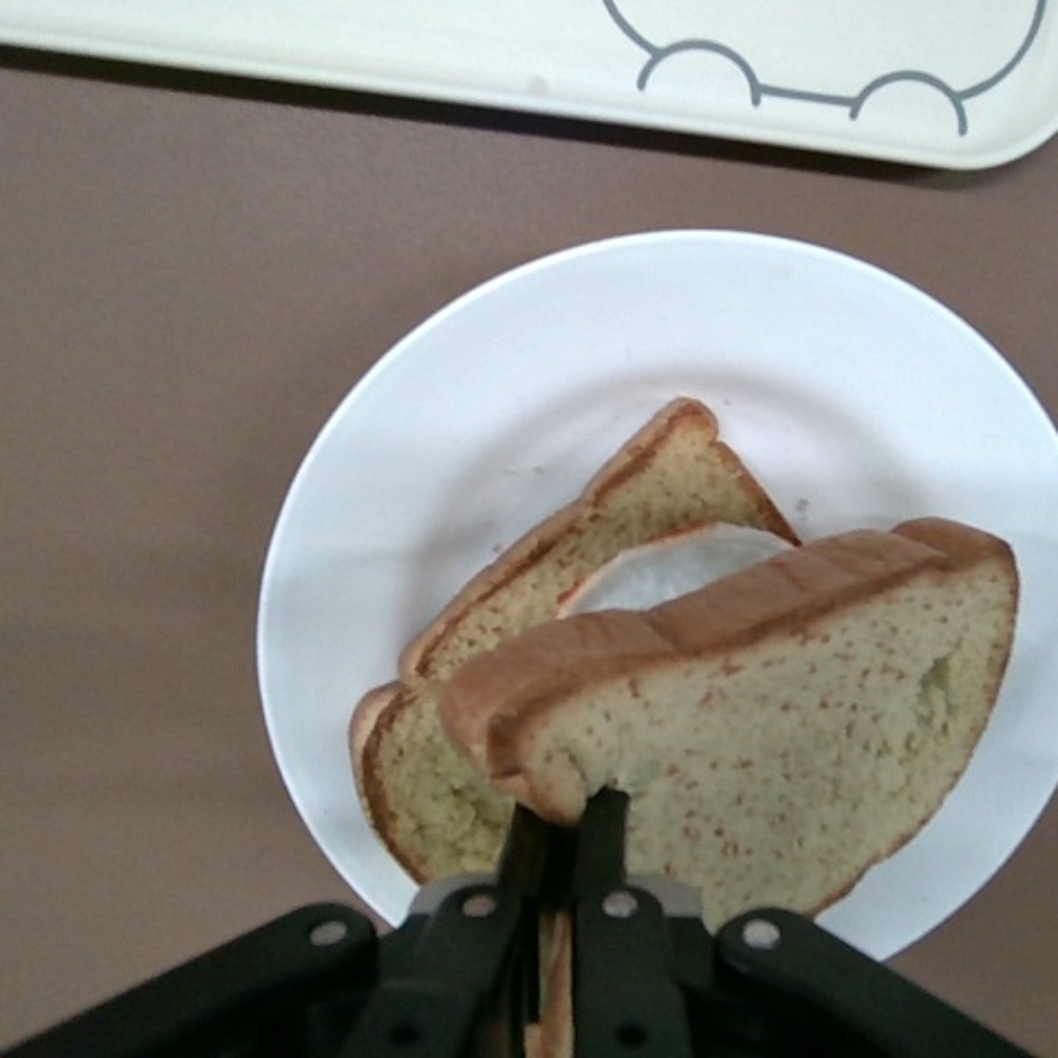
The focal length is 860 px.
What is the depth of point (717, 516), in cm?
23.1
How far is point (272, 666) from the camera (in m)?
0.22
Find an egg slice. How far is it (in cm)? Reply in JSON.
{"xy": [657, 571], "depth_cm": 22.0}
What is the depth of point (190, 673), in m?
0.25
